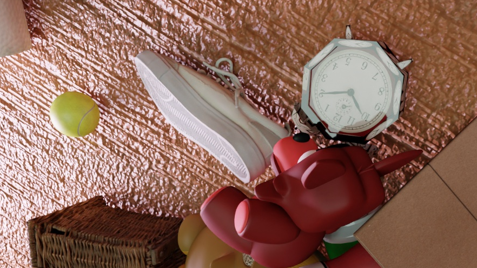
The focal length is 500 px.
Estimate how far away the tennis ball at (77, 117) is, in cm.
71.2
